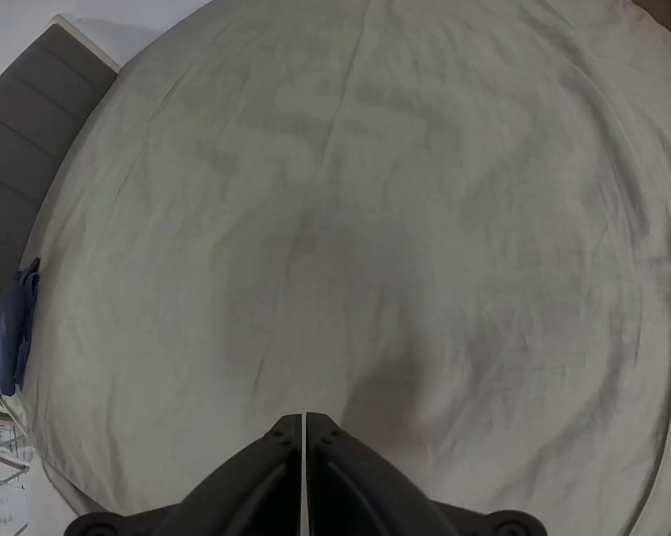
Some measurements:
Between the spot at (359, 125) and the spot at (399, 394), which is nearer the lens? the spot at (399, 394)
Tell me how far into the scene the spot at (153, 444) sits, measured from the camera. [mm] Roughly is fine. 149 mm
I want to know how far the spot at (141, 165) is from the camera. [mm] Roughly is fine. 271 mm
